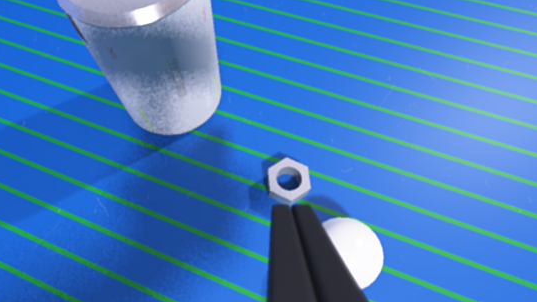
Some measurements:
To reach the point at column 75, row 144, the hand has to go left.
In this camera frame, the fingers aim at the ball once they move down.
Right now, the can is 107 millimeters from the gripper tips.
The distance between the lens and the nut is 218 millimeters.
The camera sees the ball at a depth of 165 millimeters.
